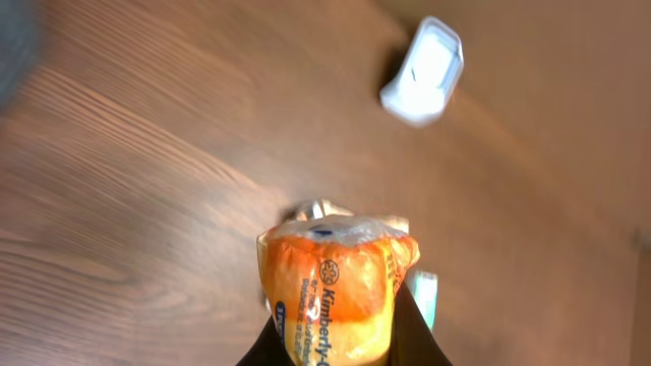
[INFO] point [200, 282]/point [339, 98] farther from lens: Point [339, 98].
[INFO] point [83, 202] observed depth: 346 mm.
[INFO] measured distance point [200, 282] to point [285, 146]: 204 mm.
